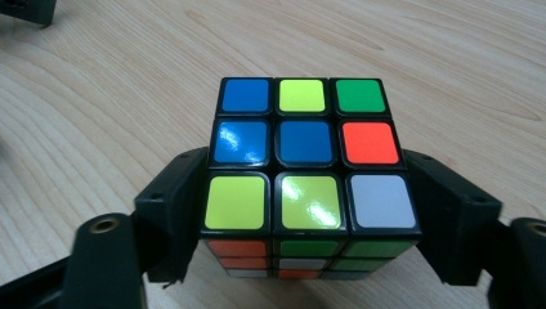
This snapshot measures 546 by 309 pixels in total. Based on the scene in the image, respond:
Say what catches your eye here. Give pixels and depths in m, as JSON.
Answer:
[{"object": "cube", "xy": [307, 140], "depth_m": 0.075}]

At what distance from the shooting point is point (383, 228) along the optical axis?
0.06 m

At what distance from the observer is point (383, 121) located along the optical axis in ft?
0.26

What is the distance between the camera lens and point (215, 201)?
0.07 meters

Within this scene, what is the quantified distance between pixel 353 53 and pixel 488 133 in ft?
0.31

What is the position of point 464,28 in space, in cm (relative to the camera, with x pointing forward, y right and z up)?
(20.4, 14.1, 9.2)

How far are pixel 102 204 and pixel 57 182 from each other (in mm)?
30

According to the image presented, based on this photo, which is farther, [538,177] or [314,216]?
[538,177]

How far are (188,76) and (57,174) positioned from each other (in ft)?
0.30

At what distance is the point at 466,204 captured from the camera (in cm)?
6.1

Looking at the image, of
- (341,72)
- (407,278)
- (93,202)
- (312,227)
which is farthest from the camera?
(341,72)

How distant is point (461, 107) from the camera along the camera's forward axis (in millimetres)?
162

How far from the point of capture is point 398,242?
60 mm

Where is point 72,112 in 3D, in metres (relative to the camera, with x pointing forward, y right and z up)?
(0.164, -0.118, 0.025)

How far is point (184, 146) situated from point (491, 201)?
0.13m

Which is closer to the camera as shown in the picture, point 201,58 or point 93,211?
point 93,211

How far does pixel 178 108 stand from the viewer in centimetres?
16.5

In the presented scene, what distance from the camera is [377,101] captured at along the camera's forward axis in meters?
0.08
